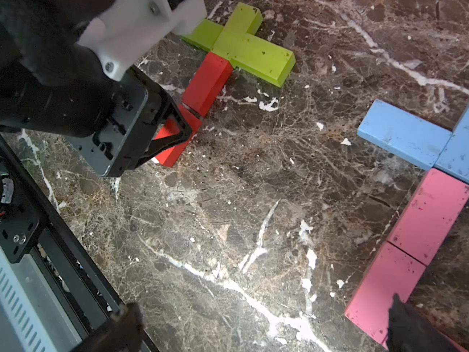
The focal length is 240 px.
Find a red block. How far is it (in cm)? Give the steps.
Pixel: (213, 72)
Opposite edges: (192, 108), (222, 58)
Span in the image = sqrt((222 - 192)^2 + (108 - 58)^2) = 58 px
True span: about 6.0 cm
Depth = focal length * true span / span in the image = 240 * 6.0 / 58 = 24.8 cm
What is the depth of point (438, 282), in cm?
17.8
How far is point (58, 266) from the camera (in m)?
0.305
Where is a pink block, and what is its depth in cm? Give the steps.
Pixel: (434, 208)
Opposite edges: (406, 253), (452, 177)
Span in the image = sqrt((452 - 406)^2 + (253 - 177)^2) = 89 px
True span: about 6.0 cm
Depth = focal length * true span / span in the image = 240 * 6.0 / 89 = 16.2 cm
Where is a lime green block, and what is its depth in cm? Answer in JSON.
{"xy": [204, 36], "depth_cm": 27.8}
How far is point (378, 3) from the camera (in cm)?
23.2
